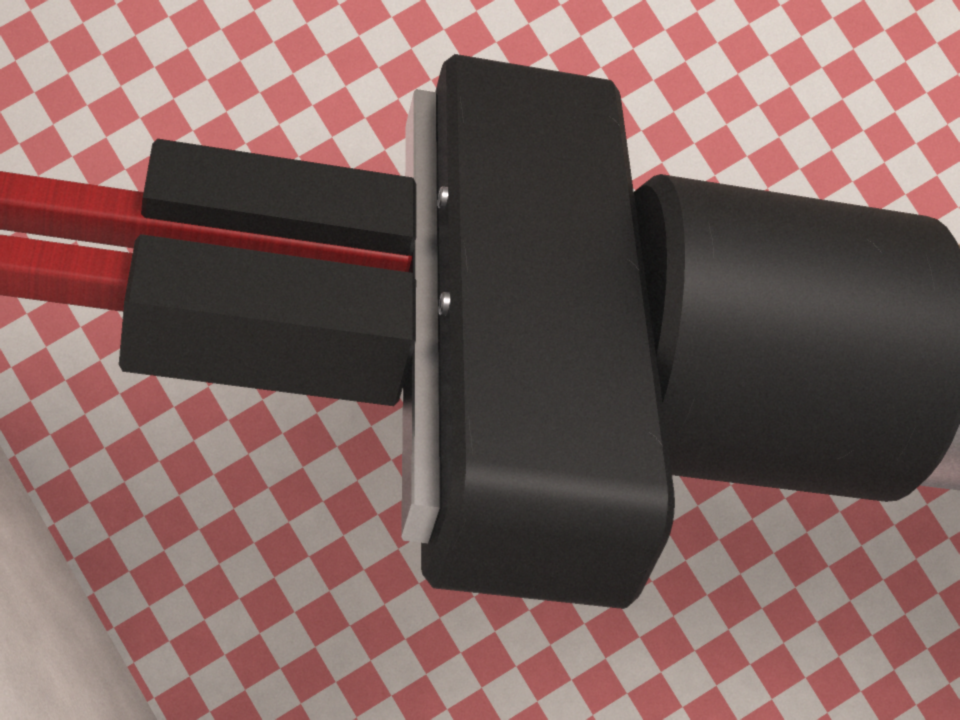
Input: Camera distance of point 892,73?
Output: about 20.1 in
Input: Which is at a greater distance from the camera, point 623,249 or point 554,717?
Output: point 554,717
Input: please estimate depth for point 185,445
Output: about 19.2 in
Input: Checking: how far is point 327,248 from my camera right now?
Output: about 14.2 in
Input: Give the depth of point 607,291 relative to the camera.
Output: about 13.8 in
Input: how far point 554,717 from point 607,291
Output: about 6.9 in
